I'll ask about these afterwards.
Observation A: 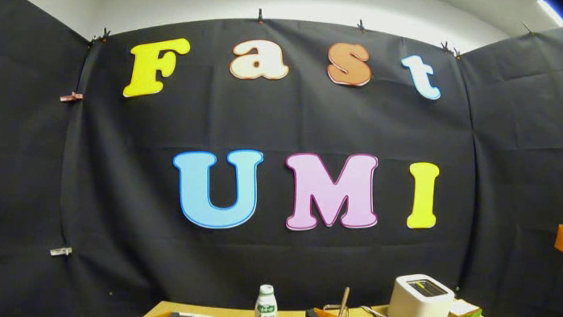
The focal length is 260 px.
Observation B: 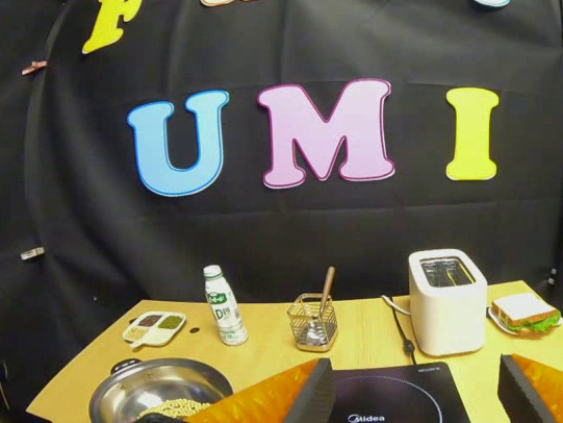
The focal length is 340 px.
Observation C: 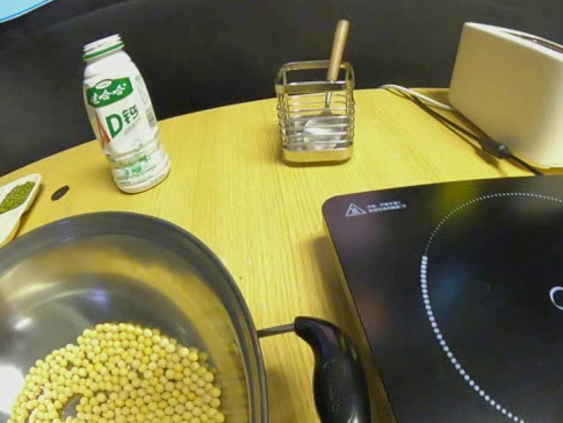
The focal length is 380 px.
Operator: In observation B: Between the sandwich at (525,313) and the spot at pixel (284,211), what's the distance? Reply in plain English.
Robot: About 26.9 inches.
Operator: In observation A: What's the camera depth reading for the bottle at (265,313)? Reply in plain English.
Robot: That's 22.3 inches.
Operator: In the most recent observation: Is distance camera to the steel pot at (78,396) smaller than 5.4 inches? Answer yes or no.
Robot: no
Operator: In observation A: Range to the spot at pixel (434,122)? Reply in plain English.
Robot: Roughly 39.6 inches from the viewpoint.
